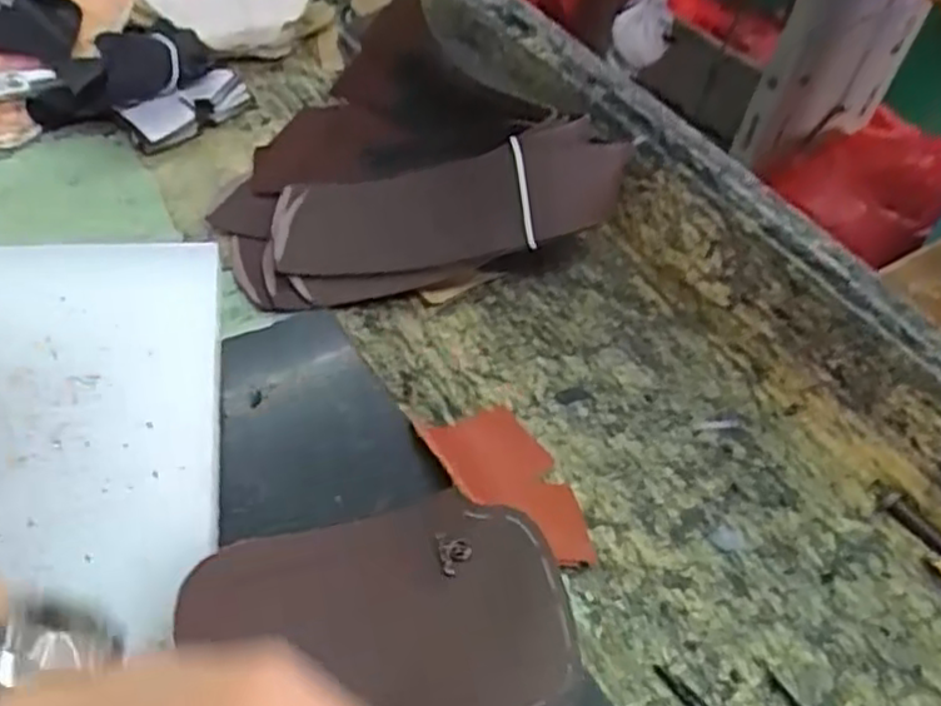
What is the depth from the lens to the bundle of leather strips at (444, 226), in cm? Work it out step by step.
Opposite edges: (213, 229), (632, 147)
Physical size across the line of sight ~ 25.6 cm
Apparent size = sqrt((632 - 213)**2 + (229 - 147)**2) = 427 px
Focal length ~ 810 px
Depth = focal length * physical size / apparent size = 810 * 25.6 / 427 = 48.6 cm
